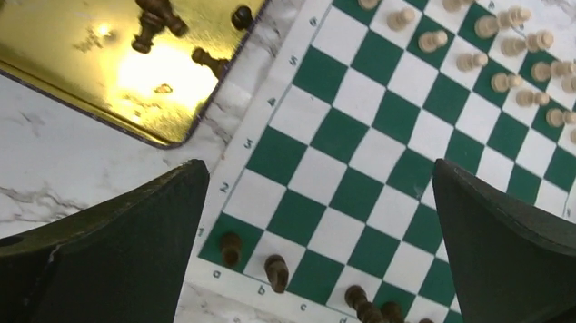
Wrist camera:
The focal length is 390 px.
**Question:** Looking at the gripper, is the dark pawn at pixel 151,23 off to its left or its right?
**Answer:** Left

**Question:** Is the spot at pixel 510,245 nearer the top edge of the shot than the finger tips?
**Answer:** No

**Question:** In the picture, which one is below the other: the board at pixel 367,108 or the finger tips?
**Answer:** The finger tips

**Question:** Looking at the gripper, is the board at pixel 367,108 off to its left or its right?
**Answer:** Right

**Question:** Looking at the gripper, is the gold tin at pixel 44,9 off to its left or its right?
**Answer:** Left

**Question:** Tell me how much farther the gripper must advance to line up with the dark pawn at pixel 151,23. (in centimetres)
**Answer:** 14.1 cm

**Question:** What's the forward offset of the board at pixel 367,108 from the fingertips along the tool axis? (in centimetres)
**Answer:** 13.4 cm

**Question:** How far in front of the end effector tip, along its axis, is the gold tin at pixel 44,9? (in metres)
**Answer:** 0.142 m

